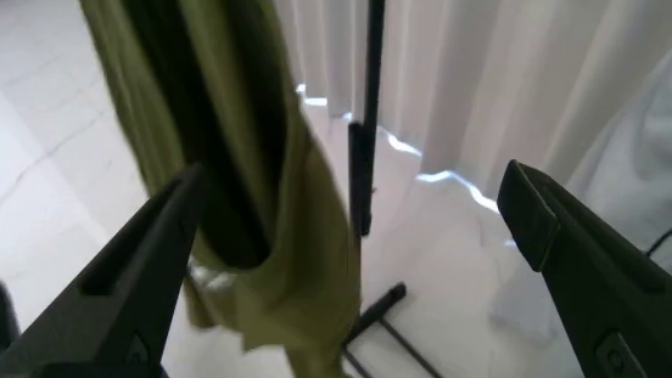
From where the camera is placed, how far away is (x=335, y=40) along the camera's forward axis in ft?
5.153

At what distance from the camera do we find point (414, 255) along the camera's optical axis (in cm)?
135.0

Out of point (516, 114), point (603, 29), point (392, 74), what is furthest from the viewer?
point (392, 74)

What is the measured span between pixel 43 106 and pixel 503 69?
212.8 cm

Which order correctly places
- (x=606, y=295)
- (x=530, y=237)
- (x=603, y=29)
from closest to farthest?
(x=606, y=295) → (x=530, y=237) → (x=603, y=29)

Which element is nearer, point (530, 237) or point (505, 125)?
point (530, 237)

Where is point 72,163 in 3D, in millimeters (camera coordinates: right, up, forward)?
(-1126, 110, 1641)

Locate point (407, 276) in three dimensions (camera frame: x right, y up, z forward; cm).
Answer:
(23.4, -28.6, 130.2)

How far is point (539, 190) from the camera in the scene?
135mm

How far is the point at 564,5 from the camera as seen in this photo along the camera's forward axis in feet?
3.061

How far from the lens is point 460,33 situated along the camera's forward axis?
1140mm

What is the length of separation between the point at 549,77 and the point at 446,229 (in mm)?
600

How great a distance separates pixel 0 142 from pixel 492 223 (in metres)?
2.158

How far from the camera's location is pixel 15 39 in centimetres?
245.5

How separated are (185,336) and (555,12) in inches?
51.72

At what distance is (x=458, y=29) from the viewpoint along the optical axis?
1134mm

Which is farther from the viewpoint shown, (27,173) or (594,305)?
(27,173)

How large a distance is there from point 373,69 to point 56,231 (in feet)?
4.603

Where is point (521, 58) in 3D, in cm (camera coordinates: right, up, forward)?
(51.3, 36.1, 108.9)

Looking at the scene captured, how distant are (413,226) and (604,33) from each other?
79.9cm

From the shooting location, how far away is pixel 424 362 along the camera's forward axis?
111.2cm

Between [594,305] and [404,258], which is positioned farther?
[404,258]

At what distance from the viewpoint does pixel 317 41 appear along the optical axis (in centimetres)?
165.1
